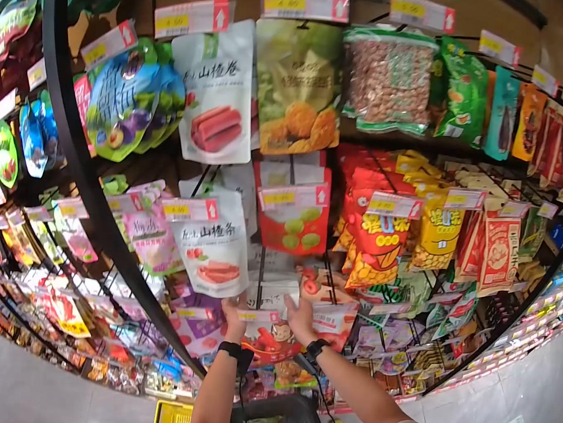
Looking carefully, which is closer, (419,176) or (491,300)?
(419,176)

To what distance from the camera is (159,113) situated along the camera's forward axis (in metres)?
0.333

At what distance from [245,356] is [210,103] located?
53.5cm

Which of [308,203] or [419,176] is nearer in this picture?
[308,203]

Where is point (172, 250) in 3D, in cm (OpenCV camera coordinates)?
(-23.0, 7.8, 49.3)

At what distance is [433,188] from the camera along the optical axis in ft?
1.409

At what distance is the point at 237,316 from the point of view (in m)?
0.562

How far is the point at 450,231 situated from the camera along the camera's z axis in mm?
434

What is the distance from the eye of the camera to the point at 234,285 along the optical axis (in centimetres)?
49.4

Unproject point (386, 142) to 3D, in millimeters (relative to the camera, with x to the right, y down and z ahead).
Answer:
(276, -188, 617)

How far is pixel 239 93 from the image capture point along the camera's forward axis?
33.1 centimetres

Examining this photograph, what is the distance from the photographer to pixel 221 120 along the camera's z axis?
13.59 inches

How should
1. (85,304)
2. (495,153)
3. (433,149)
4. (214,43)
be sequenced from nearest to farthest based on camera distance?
(214,43) < (495,153) < (433,149) < (85,304)

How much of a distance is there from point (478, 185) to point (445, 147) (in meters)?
0.175

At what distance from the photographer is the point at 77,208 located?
0.377 metres

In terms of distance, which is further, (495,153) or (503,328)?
(503,328)

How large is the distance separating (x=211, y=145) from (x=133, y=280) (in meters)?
0.310

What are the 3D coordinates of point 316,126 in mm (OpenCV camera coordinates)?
(57, -143, 404)

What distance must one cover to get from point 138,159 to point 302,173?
0.433m

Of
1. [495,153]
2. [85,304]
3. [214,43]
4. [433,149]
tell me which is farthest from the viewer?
[85,304]

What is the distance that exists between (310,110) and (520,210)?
500 mm

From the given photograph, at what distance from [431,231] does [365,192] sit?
0.160m

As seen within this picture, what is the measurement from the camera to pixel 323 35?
1.097 ft
